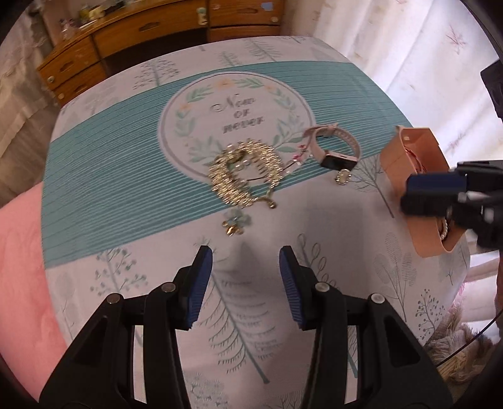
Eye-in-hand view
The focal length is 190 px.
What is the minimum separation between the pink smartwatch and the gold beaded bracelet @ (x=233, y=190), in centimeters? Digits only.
3.9
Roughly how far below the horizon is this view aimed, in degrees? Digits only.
71
